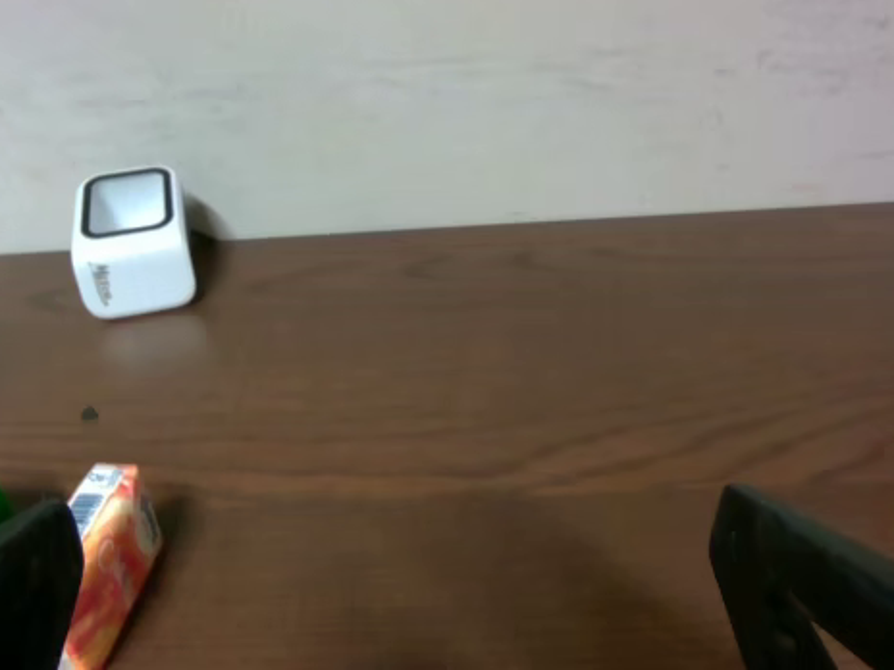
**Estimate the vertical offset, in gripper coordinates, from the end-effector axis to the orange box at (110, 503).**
10.4 centimetres down.

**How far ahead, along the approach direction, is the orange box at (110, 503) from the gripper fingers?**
13.0 centimetres.

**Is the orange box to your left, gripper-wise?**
Yes.

